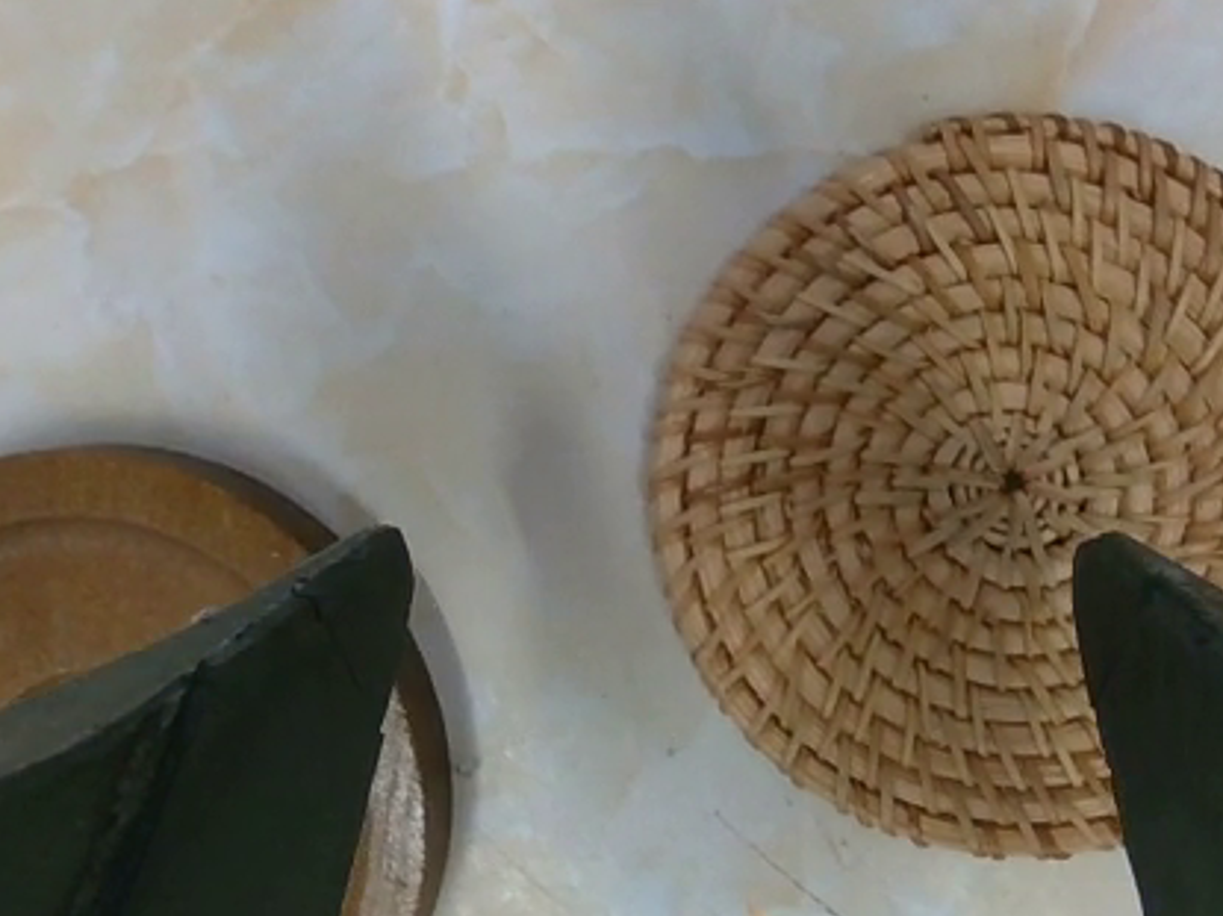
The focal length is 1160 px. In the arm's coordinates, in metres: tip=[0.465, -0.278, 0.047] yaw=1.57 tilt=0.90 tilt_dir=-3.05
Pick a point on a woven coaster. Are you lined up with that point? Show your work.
Woven coaster: pixel (1029, 481)
Going straight down, the gripper lands at: (759, 550)
Offset right in the image ~ 0.039 m
Offset up in the image ~ 0.010 m
Image right, in the arm's axes = (cos(yaw), sin(yaw)) = (cos(1.57), sin(1.57)) = (0.001, 1.000)
Image up, in the arm's axes = (-sin(yaw), cos(yaw)) = (-1.000, 0.001)
Move = offset right * image right + offset up * image up = 0.039 * (0.001, 1.000) + 0.010 * (-1.000, 0.001) = (-0.010, 0.039) m
New position = tip + move = (0.465, -0.278) + (-0.010, 0.039) = (0.455, -0.239) m
Distance to move = sqrt((-0.010)**2 + 0.039**2) = 0.040 m
Lined up (within 0.02 m)? 0.040 >= 0.02, so no
